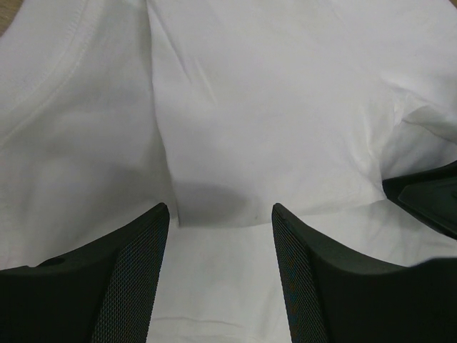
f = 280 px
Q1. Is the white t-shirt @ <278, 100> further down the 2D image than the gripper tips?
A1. no

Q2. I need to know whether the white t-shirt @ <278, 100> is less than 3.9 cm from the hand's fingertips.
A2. no

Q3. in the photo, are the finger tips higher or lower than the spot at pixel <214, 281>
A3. higher

